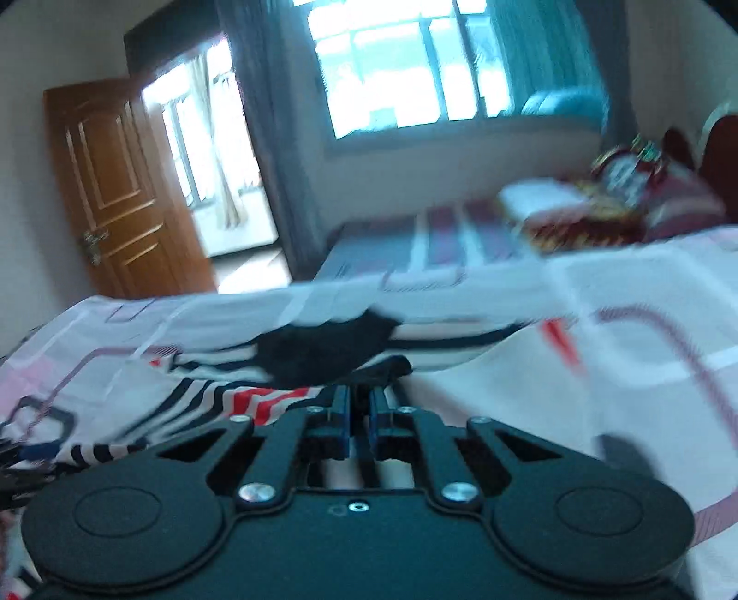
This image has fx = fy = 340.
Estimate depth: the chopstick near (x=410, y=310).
I can't see the chopstick here.
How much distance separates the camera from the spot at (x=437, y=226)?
The spot at (x=437, y=226) sits about 153 centimeters away.
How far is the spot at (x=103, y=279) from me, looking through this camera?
I'd say 149 centimeters.
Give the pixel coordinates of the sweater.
(x=258, y=401)
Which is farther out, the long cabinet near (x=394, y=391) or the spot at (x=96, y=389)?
I can't answer that: there isn't a long cabinet in the photo.
